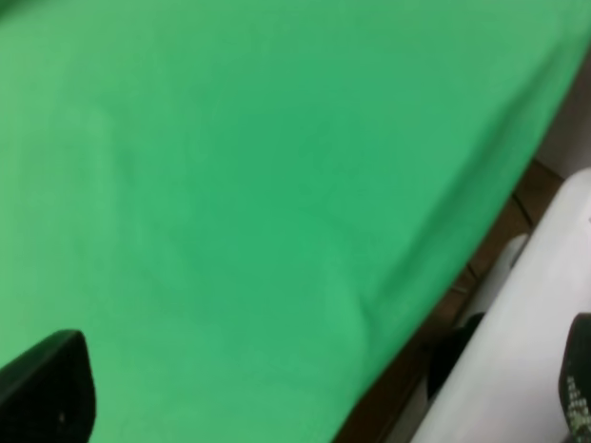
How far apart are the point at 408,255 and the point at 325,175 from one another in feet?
0.249

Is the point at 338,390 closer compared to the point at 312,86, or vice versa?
the point at 338,390

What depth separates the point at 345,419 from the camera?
1.066 feet

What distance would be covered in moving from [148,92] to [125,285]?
141 millimetres

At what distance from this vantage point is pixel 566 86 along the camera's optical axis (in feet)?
1.414

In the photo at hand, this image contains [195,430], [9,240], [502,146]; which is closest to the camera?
[195,430]

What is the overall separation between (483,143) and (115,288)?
0.853ft

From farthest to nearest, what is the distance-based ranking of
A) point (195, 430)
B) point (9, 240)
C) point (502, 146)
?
point (502, 146), point (9, 240), point (195, 430)

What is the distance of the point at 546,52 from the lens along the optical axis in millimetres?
438

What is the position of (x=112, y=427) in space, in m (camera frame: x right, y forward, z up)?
(-0.097, 0.313, -0.110)

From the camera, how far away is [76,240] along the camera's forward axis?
0.358 meters

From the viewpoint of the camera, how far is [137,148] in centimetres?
38.7

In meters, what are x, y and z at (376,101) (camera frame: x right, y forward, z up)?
(0.057, 0.410, 0.085)

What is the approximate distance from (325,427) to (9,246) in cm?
21.5

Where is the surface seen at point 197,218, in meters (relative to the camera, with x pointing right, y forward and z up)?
(-0.062, 0.367, 0.002)

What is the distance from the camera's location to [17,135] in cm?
38.8

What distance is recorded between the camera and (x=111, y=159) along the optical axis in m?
0.383

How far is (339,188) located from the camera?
0.379 metres

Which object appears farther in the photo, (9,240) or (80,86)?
(80,86)

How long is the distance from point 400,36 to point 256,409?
0.286 meters

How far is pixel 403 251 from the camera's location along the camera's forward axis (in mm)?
363

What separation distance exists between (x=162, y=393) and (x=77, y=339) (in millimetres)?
233

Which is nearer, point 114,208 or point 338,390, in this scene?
point 338,390
